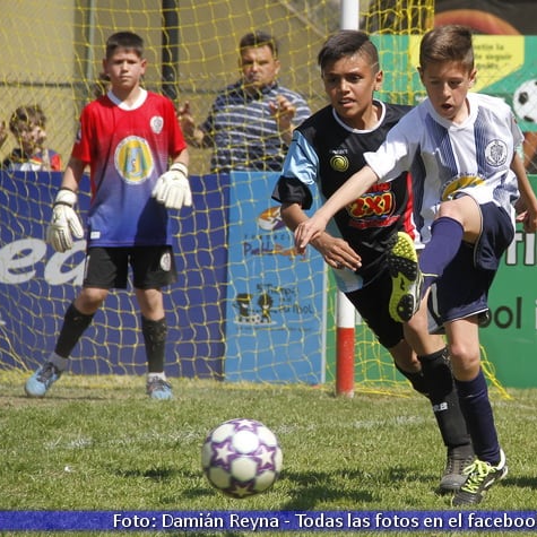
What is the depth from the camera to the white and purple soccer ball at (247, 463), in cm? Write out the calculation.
Edges: (201, 458), (283, 458)
Real size across the line of sight ≈ 27.9 cm
Size in pixels = 283 - 201 = 82 px
Focal length ≈ 2330 px
Distance from the camera = focal length × real size / size in pixels = 2330 × 27.9 / 82 = 792.8 cm
